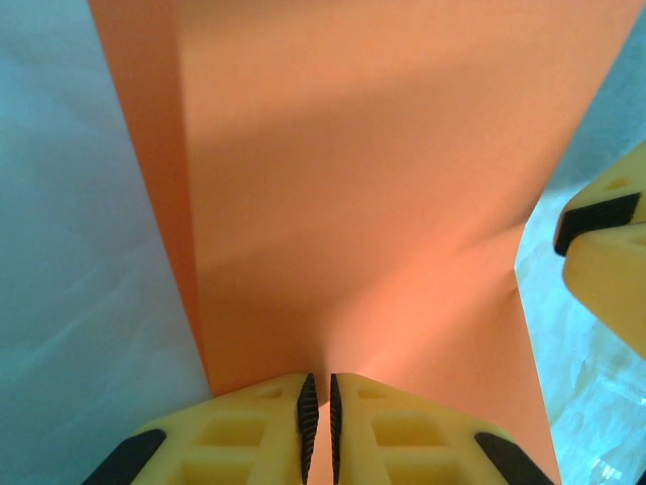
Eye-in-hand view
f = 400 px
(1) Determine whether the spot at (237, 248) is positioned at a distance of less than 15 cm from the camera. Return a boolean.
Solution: true
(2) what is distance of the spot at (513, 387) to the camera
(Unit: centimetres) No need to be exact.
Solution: 14 cm
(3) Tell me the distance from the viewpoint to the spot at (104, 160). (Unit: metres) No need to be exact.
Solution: 0.06 m
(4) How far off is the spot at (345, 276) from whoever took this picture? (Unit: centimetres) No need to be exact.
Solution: 9 cm
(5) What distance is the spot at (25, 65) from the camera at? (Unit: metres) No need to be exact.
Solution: 0.05 m
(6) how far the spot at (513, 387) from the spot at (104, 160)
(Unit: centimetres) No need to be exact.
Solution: 15 cm
